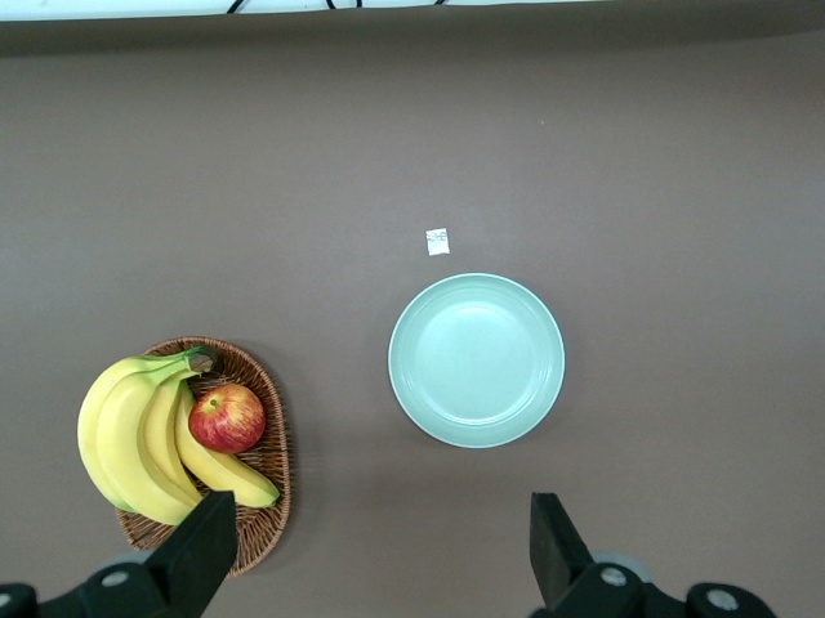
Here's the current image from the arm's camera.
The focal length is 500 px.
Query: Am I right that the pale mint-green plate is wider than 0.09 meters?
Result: yes
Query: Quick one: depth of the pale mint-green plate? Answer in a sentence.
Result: The z-distance from the camera to the pale mint-green plate is 0.580 meters.
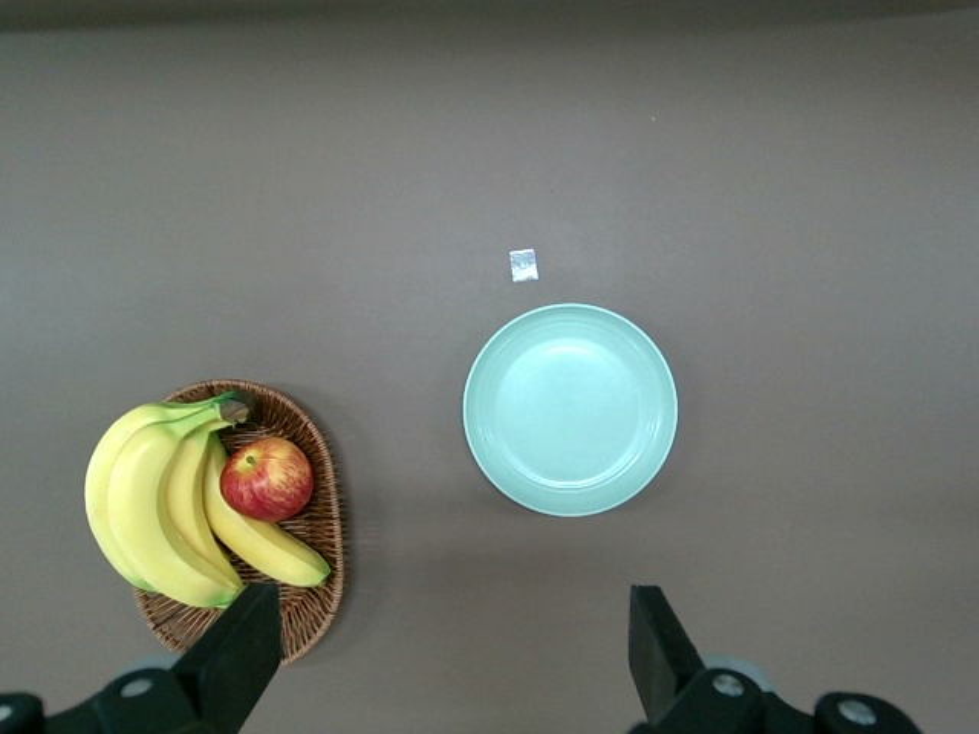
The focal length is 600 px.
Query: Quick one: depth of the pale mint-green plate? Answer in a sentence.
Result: The z-distance from the camera to the pale mint-green plate is 0.565 meters.
